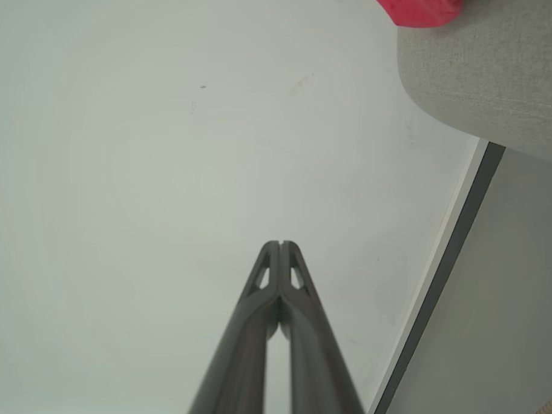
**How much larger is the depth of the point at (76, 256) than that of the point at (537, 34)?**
Approx. 0.461 m.

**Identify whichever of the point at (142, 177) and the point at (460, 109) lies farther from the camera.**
The point at (142, 177).

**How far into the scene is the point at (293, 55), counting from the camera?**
Approx. 0.510 m.

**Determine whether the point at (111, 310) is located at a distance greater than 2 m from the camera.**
No.

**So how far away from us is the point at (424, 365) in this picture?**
Approx. 0.770 m.

